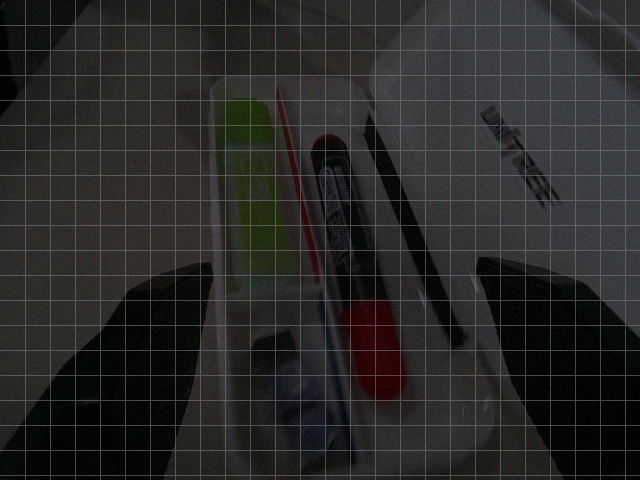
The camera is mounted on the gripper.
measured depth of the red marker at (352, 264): 16.0cm.
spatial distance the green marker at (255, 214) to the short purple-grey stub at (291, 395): 7.2cm.
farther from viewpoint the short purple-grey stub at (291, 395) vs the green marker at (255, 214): The green marker.
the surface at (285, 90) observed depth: 21.7cm.
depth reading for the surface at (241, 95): 21.1cm.
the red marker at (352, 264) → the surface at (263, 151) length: 6.9cm.
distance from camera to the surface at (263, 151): 18.4cm.
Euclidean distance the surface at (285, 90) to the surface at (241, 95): 2.4cm.
